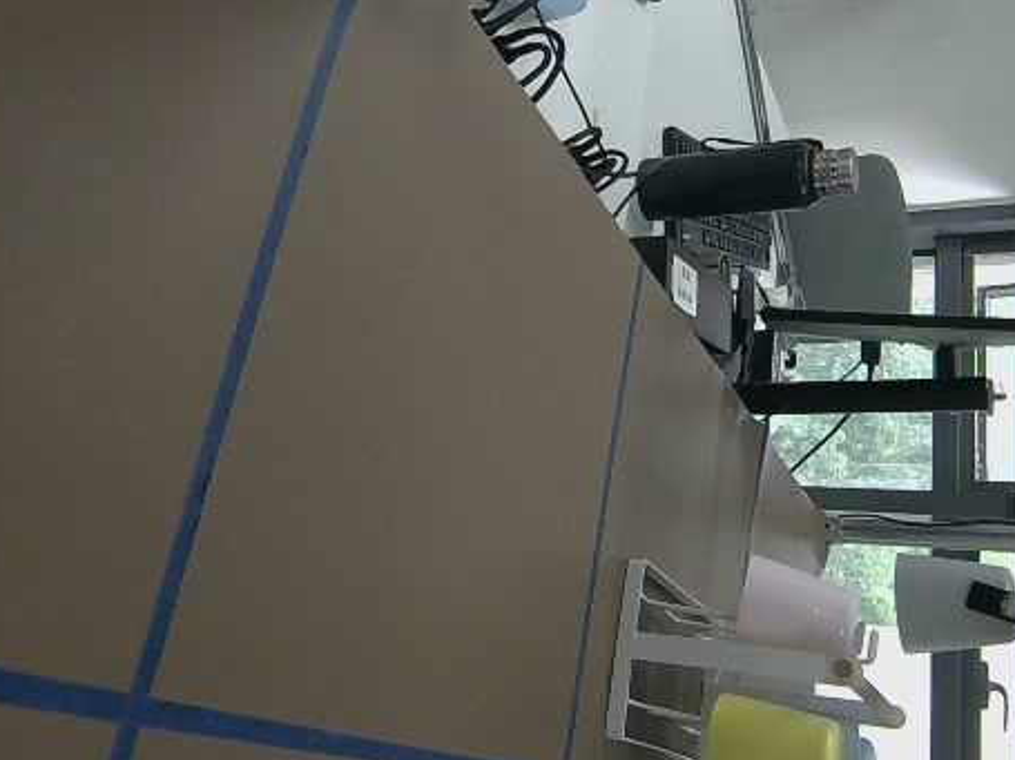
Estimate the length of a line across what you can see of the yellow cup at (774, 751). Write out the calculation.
Physical size: about 9.1 cm
Edges: (707, 749), (843, 754)
Apparent size = sqrt((843 - 707)^2 + (754 - 749)^2) = 136 px
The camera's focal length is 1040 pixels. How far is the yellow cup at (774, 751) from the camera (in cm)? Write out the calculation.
Distance from the camera = focal length * physical size / apparent size = 1040 * 9.1 / 136 = 69.6 cm
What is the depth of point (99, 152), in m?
0.365
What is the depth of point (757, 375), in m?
1.486
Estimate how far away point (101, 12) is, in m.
0.367
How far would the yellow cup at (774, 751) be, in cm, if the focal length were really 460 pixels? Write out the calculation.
Distance from the camera = focal length * physical size / apparent size = 460 * 9.1 / 136 = 30.8 cm
